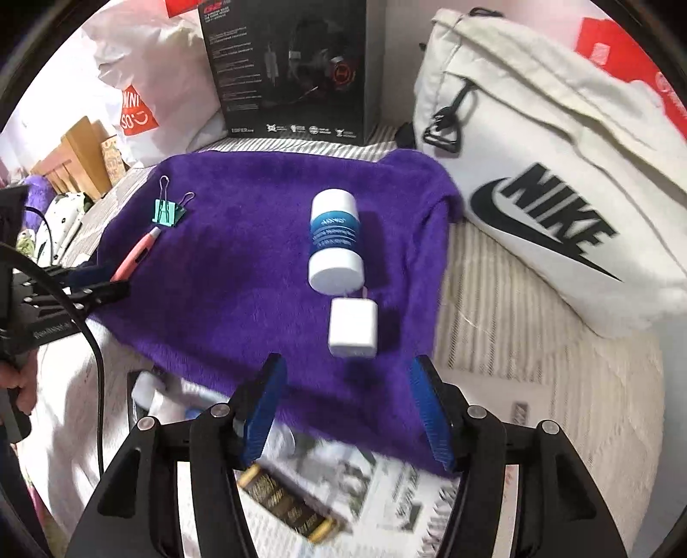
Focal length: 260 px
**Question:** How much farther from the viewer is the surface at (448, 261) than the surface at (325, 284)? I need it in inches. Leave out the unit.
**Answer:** 1.4

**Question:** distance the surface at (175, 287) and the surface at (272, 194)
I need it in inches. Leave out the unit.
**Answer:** 5.0

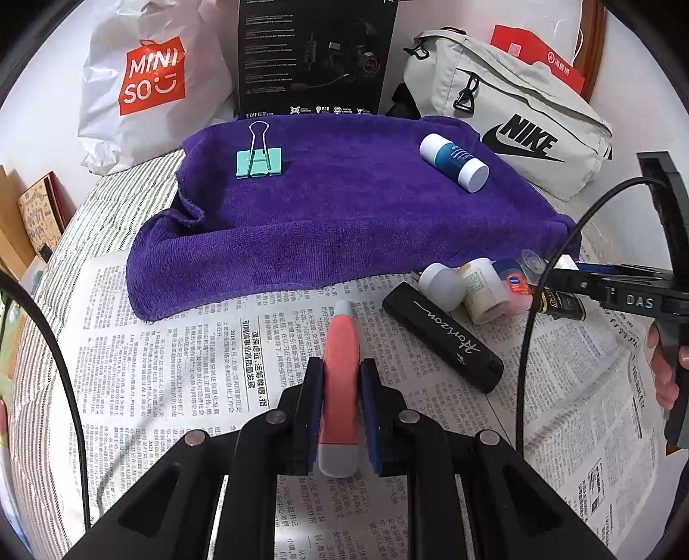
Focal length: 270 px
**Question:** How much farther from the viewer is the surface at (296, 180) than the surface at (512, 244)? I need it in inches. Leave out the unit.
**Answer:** 1.7

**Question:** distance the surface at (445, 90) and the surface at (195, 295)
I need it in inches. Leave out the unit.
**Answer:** 15.4

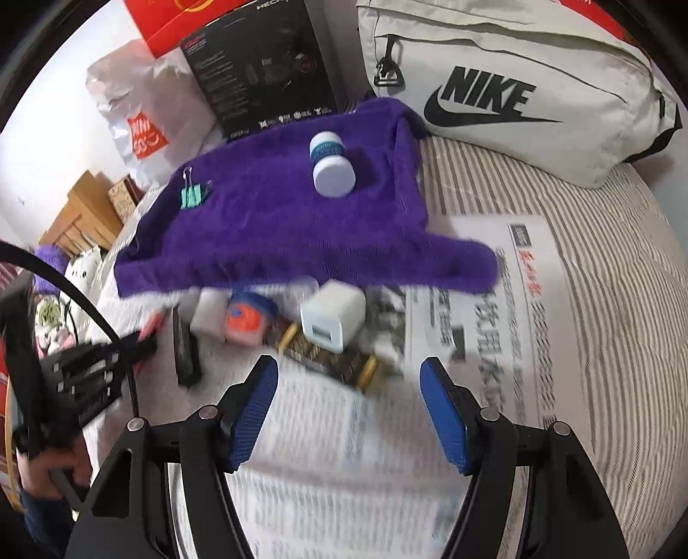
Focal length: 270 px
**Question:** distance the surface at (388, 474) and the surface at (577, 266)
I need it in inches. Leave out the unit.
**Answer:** 7.7

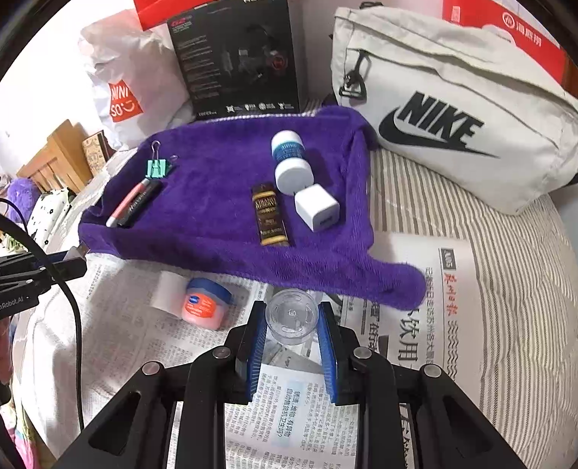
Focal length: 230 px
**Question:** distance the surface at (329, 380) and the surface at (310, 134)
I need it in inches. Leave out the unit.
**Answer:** 10.8

